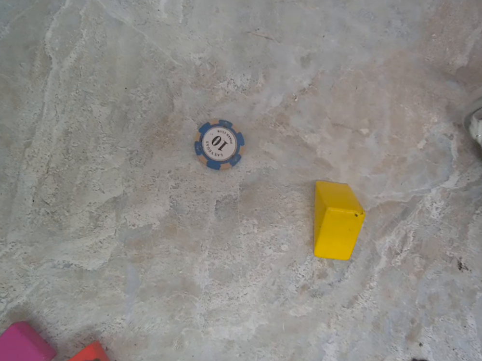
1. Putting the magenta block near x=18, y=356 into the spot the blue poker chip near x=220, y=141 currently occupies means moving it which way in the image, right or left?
right
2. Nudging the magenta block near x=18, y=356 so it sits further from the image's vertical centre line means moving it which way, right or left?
left
